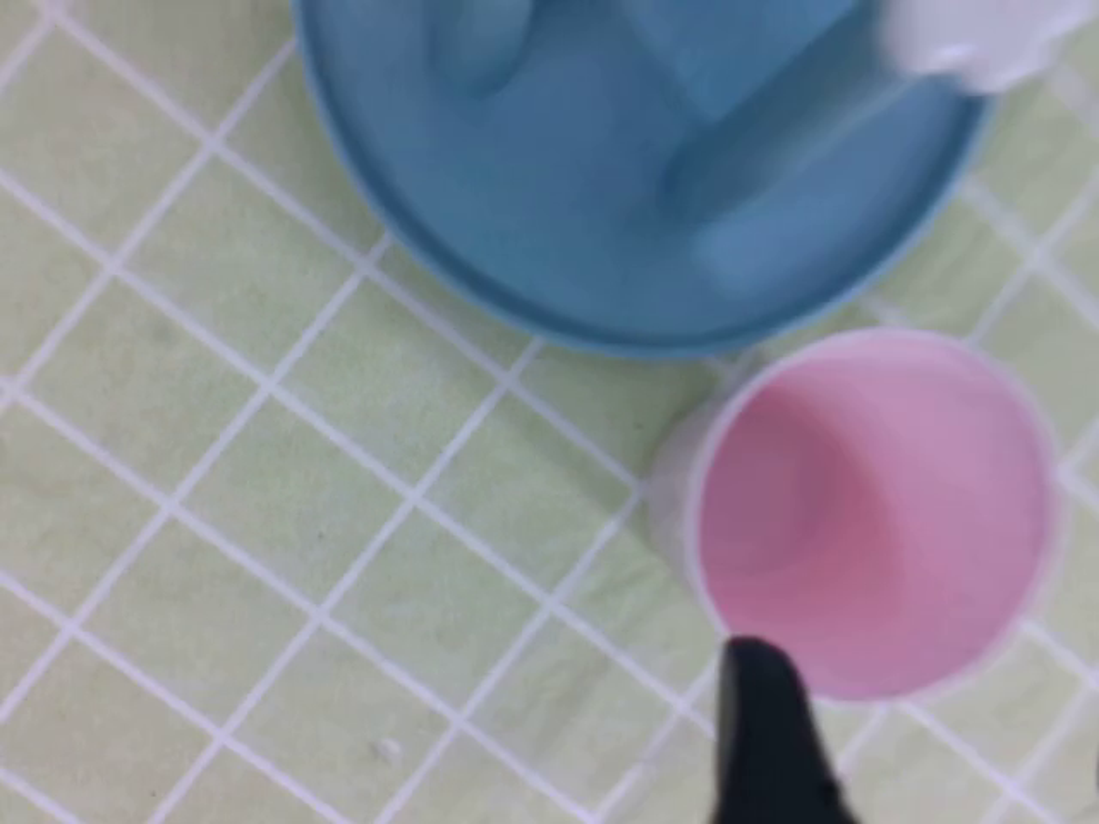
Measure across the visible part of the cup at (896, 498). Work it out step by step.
Physical size ≈ 9.2 cm
Endpoints: (715, 621), (1033, 407)
Size in pixels = √((1033 − 715)² + (621 − 407)²) = 383 px
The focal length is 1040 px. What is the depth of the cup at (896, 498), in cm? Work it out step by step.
Depth = focal length × physical size ÷ size in pixels = 1040 × 9.2 ÷ 383 = 25.0 cm
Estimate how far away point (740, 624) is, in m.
0.26
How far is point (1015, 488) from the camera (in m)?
0.22
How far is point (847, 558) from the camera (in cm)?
27.2
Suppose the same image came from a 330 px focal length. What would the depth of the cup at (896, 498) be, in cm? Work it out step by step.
Depth = focal length × physical size ÷ size in pixels = 330 × 9.2 ÷ 383 = 7.9 cm
